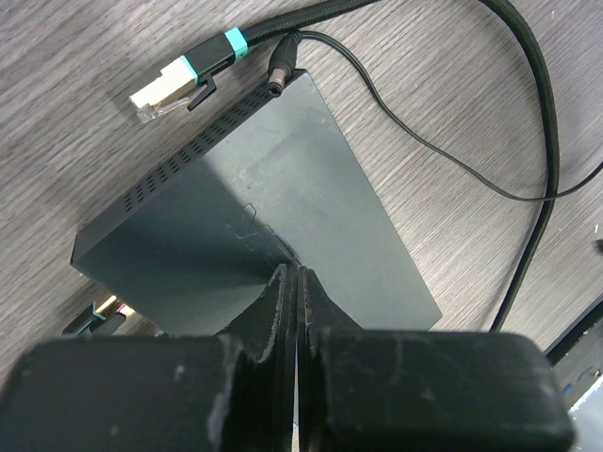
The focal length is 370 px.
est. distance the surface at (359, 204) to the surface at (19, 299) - 5.2 inches.
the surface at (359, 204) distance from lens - 5.9 inches.
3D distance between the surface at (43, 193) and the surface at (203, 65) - 2.7 inches.
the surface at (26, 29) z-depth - 4.2 inches.
